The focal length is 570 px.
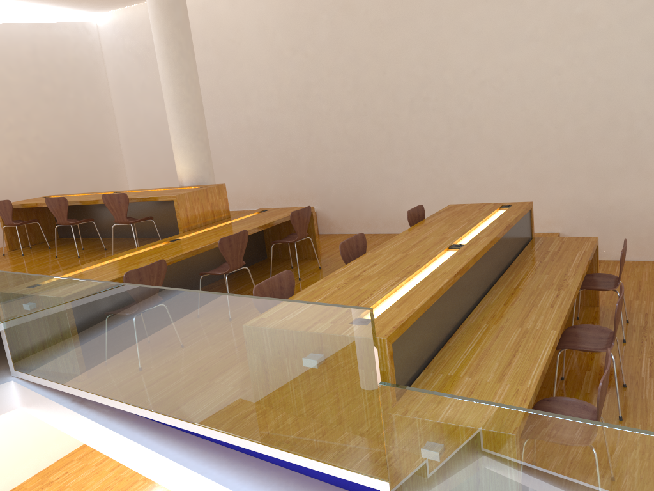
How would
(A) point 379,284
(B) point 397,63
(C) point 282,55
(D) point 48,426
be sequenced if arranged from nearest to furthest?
(A) point 379,284
(B) point 397,63
(C) point 282,55
(D) point 48,426

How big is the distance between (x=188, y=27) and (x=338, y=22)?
1.85 meters

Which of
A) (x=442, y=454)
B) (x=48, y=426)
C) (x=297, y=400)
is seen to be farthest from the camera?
(x=48, y=426)

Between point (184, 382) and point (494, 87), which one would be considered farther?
point (494, 87)

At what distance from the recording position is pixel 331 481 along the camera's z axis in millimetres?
2966

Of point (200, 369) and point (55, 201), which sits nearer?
point (200, 369)

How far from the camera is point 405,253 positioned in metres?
3.74

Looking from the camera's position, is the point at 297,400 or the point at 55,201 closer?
the point at 297,400

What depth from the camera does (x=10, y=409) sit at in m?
4.15

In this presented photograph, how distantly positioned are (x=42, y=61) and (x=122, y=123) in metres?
1.48

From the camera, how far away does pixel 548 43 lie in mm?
5921

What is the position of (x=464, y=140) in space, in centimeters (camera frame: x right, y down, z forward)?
(161, -122, 661)

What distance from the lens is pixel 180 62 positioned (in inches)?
248

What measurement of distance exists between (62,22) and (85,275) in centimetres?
613

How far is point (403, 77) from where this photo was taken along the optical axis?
6.78m

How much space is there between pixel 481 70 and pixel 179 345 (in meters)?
4.85

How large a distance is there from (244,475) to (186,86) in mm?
4626

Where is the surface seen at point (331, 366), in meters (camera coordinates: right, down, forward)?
(0.02, 0.51, 2.42)

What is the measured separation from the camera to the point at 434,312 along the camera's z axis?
290cm

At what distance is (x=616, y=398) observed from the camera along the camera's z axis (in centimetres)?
340

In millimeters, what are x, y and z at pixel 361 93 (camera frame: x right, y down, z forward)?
(428, -1910, 7102)

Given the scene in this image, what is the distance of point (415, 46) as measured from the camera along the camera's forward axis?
6622 mm

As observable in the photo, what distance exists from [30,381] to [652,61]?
20.3 ft
